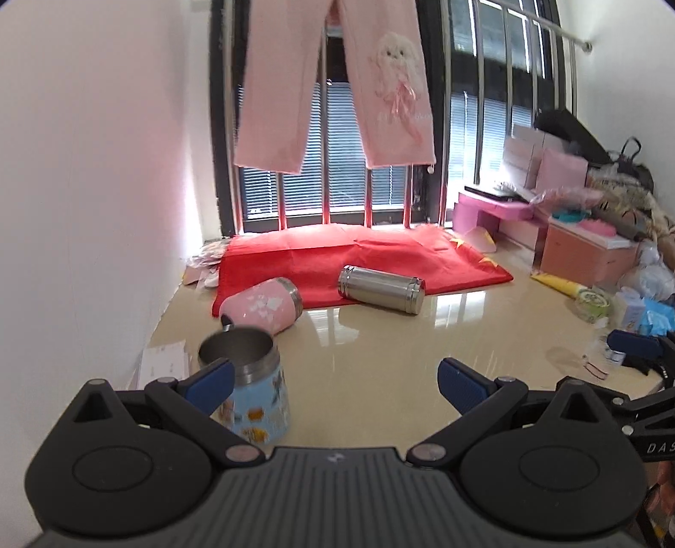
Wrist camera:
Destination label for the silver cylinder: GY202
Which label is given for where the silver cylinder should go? GY202
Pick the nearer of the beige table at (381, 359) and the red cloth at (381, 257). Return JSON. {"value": "beige table"}
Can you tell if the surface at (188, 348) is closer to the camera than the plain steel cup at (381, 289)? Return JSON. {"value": true}
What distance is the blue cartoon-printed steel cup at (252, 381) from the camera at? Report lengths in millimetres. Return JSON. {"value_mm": 261}
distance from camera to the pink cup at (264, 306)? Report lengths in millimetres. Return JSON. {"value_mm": 455}
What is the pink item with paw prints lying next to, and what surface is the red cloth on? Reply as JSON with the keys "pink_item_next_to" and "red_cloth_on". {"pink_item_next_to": "red cloth", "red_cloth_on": "shiny beige surface"}
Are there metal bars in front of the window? Yes, there are metal bars.
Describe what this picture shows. A black gripper faces a shiny beige surface by a barred window, with several cups, a red cloth, a pile of assorted items on the right and pink trousers hanging above.
